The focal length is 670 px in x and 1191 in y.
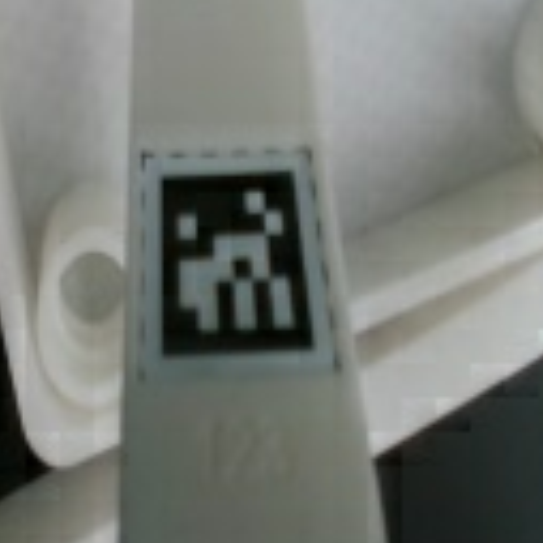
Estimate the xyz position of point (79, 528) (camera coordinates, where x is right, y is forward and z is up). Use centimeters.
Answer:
(-6.3, 21.7, -4.8)

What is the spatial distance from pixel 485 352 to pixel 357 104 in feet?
0.21

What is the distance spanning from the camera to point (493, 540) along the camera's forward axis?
294 mm

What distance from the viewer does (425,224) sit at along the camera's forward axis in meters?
0.24

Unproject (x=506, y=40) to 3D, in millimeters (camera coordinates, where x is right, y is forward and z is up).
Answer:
(79, 239, 44)

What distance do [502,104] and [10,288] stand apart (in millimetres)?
168

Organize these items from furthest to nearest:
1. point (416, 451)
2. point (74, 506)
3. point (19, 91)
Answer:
point (416, 451), point (74, 506), point (19, 91)

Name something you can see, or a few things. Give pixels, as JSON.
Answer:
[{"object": "held leg", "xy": [233, 331]}]

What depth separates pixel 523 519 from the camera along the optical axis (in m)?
0.29

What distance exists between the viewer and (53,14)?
20.1cm

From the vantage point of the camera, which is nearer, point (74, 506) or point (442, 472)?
point (74, 506)

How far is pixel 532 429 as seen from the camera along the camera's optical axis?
28.4cm

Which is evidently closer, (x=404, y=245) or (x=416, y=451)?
(x=404, y=245)

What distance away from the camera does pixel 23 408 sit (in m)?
0.20

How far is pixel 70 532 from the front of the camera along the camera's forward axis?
21.8 cm

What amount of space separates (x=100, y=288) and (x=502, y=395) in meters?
0.16

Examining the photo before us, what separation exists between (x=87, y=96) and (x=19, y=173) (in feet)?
0.08

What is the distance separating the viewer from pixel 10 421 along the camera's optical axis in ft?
0.75
